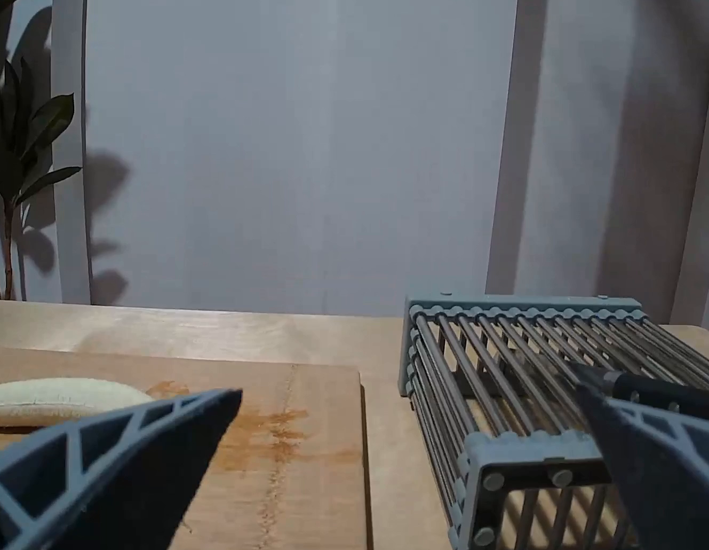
Operator: Note to self: check how much farther the surface at (81, 94) is from the camera than the surface at (430, 0). Measure in meters. No need to be exact. Format: JSON
Robot: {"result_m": 0.2}
Operator: Note to self: check how much farther the surface at (231, 155) is from the camera than the surface at (678, 342). Measure in meters. No need to be exact. Format: JSON
Robot: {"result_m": 1.3}
Operator: Note to self: check how much farther the surface at (638, 229) is from the camera than the surface at (418, 413). Measure in meters. No need to be exact. Format: JSON
Robot: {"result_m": 1.3}
Operator: Estimate depth: the surface at (287, 49). Measure in meters. No need to be exact. Format: JSON
Robot: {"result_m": 1.6}
